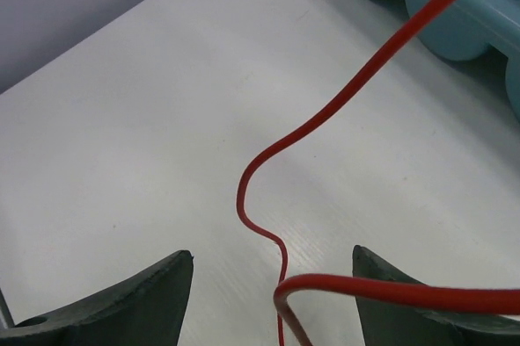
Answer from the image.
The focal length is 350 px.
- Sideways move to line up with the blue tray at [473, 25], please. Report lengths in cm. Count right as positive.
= +13.5
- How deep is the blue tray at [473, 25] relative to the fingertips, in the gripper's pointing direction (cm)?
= 16.5
